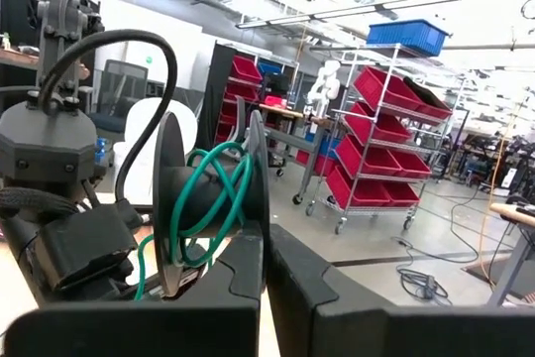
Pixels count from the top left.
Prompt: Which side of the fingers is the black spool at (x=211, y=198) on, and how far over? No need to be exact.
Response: Left 2 centimetres

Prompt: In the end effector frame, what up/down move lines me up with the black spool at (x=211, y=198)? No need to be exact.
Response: Up 1 centimetre

